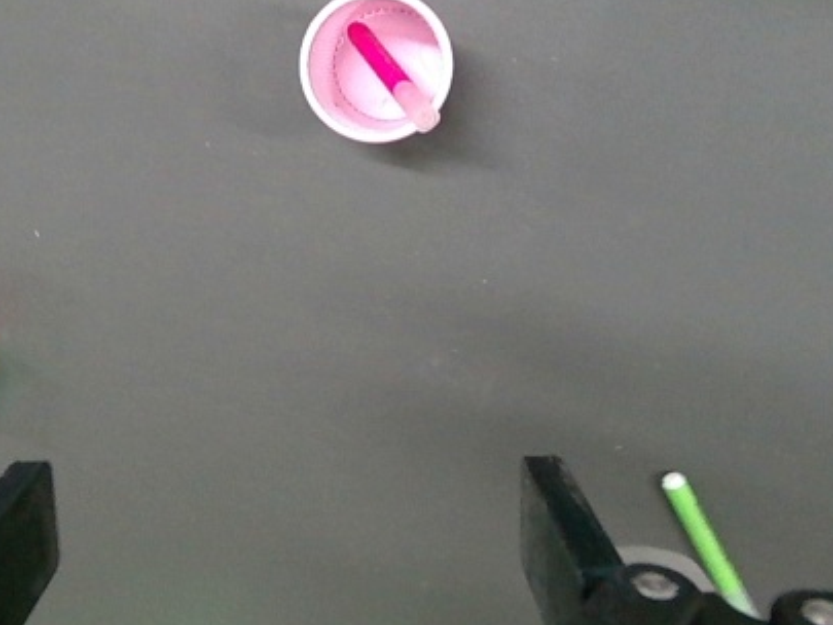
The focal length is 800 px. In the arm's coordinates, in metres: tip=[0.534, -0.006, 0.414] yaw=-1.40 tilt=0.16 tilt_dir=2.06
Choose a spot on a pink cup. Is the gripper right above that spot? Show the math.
Pink cup: pixel (346, 93)
Spot straight below the gripper: (418, 215)
Error right in the picture: about -0.047 m
Error up in the picture: about 0.087 m
Picture right, in the arm's axes = (cos(yaw), sin(yaw)) = (cos(-1.40), sin(-1.40)) = (0.170, -0.985)
Picture up, in the arm's axes = (-sin(yaw), cos(yaw)) = (0.985, 0.170)
Move = error right * picture right + error up * picture up = -0.047 * (0.170, -0.985) + 0.087 * (0.985, 0.170) = (0.078, 0.061) m
Goal = tip + move = (0.534, -0.006) + (0.078, 0.061) = (0.612, 0.055) m
Distance to move = sqrt(0.078^2 + 0.061^2) = 0.099 m
Lined up (within 0.02 m)? 0.099 >= 0.02, so no
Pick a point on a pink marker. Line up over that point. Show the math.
Pink marker: pixel (414, 103)
Spot straight below the gripper: (418, 215)
Error right in the picture: about 0.002 m
Error up in the picture: about 0.080 m
Picture right, in the arm's axes = (cos(yaw), sin(yaw)) = (cos(-1.40), sin(-1.40)) = (0.170, -0.985)
Picture up, in the arm's axes = (-sin(yaw), cos(yaw)) = (0.985, 0.170)
Move = error right * picture right + error up * picture up = 0.002 * (0.170, -0.985) + 0.080 * (0.985, 0.170) = (0.079, 0.012) m
Goal = tip + move = (0.534, -0.006) + (0.079, 0.012) = (0.613, 0.006) m
Distance to move = sqrt(0.079^2 + 0.012^2) = 0.080 m
Lined up before the move (within 0.02 m)? 0.080 >= 0.02, so no
